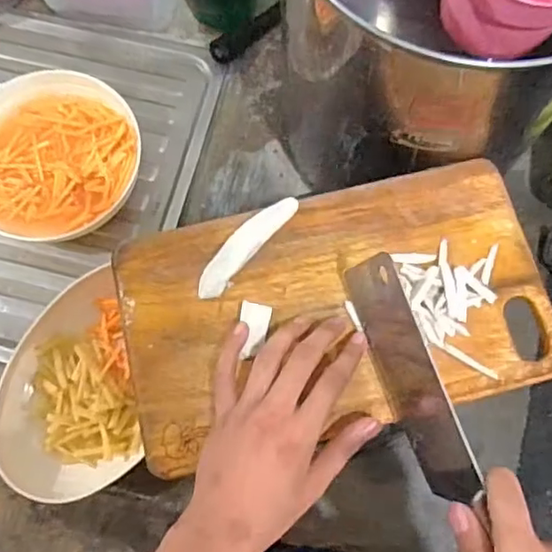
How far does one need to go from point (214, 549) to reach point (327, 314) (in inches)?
6.90

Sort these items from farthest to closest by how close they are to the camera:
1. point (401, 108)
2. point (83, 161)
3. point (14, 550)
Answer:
point (14, 550), point (83, 161), point (401, 108)

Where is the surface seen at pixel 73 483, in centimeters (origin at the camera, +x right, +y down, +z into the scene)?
(-18.7, 19.1, 54.4)

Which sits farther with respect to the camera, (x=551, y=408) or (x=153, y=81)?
(x=153, y=81)

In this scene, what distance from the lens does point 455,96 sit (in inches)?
16.82

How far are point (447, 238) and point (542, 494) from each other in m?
0.280

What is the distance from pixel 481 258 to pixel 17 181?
472 mm

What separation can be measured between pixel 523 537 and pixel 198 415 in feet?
0.724

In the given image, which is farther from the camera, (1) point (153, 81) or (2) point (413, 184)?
(1) point (153, 81)

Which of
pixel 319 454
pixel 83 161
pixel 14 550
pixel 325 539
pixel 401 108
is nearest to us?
pixel 319 454

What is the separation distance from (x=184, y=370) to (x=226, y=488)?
0.091m

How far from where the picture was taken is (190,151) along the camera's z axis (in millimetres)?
652

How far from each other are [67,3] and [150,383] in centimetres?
49.2

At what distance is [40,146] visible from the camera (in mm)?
630

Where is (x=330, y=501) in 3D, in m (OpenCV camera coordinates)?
(0.052, 0.216, 0.560)

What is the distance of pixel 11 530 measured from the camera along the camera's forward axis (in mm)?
1337

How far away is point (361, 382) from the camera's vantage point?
0.424 metres

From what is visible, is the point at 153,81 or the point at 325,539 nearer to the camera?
the point at 325,539

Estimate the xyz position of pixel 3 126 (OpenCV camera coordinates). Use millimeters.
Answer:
(-295, -163, 636)

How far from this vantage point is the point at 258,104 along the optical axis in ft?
2.175

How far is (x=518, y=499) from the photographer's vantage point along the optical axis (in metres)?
0.313

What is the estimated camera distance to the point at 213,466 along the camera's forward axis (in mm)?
386

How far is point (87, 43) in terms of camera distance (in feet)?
2.291
